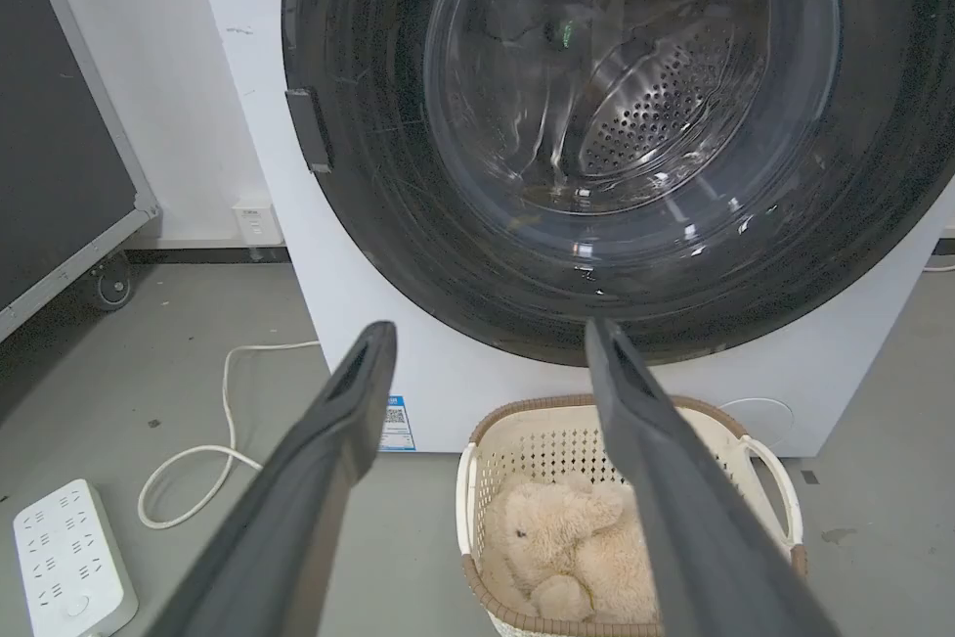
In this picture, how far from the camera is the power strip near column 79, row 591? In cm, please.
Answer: That's 52 centimeters.
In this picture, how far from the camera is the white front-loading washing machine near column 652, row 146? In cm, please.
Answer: That's 42 centimeters.
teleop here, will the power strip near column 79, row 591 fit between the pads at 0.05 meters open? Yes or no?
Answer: no
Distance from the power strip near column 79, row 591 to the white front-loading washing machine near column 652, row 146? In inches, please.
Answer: approx 31 inches
